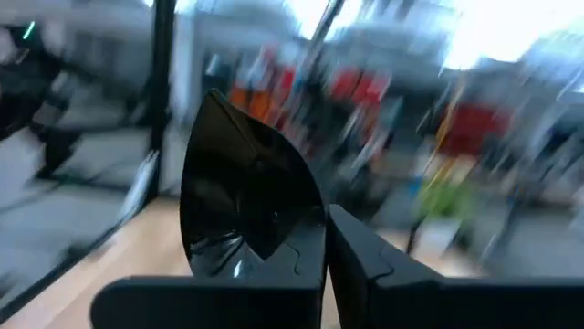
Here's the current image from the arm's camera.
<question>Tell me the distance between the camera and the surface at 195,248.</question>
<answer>approx. 15 cm</answer>
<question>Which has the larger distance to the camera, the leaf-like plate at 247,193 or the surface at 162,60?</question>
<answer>the surface at 162,60</answer>
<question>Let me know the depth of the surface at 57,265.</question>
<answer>approx. 42 cm</answer>
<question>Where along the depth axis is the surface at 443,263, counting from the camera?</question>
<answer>approx. 59 cm</answer>
